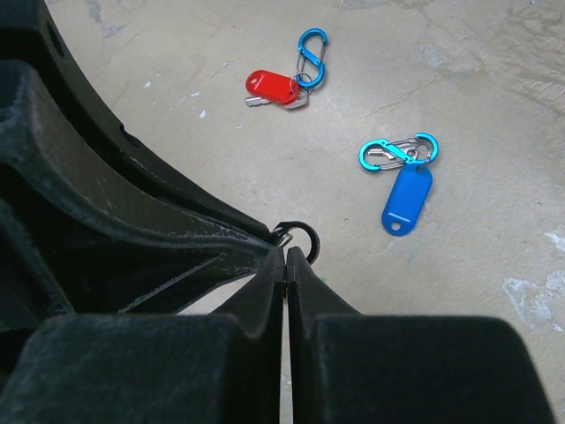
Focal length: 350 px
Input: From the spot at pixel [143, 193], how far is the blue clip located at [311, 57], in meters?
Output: about 0.216 meters
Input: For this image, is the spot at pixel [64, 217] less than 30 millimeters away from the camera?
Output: no
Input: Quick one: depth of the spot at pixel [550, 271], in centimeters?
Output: about 20.0 centimeters
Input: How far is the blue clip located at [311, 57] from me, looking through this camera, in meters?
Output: about 0.267 meters
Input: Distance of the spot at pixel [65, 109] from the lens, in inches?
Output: about 3.1 inches
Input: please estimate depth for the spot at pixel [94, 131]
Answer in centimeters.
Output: about 8.5 centimeters
